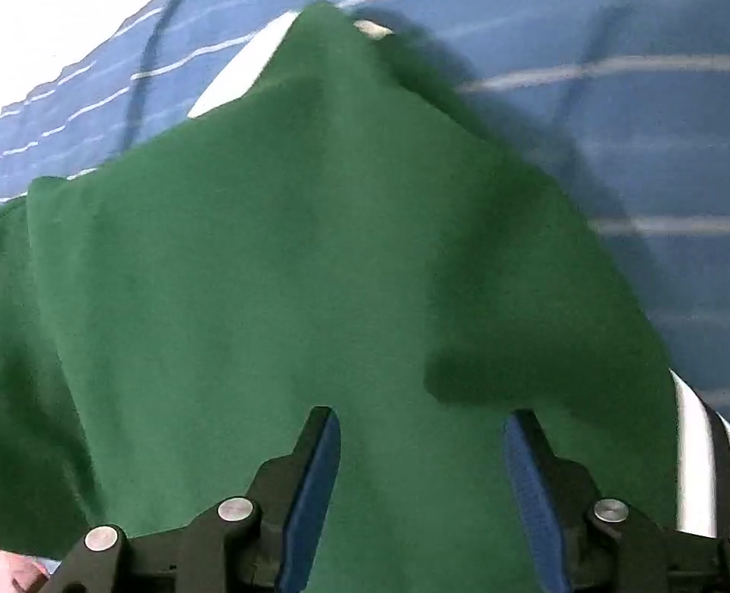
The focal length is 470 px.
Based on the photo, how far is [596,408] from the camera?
13.8 cm

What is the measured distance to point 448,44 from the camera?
0.189m

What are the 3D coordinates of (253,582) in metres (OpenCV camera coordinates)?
(-0.020, 0.048, 0.067)

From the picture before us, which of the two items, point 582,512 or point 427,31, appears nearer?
point 582,512

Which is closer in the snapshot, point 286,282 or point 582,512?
point 582,512

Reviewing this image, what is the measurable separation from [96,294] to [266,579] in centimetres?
20.9

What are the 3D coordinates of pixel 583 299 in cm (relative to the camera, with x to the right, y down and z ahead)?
(7.2, 0.1, 14.2)

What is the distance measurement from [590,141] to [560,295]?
6.5 cm

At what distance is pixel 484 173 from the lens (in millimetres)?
155

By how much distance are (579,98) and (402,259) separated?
9.6 cm

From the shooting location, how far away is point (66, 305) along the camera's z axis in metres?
0.233

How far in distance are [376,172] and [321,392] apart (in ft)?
0.277

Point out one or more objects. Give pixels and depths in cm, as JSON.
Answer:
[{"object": "green garment", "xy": [274, 272], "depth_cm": 18.3}]

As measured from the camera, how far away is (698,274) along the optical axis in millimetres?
137

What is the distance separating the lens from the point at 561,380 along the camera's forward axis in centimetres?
14.2

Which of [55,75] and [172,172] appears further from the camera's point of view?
[55,75]

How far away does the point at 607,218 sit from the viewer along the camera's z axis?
15.5cm

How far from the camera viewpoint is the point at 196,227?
0.198 m
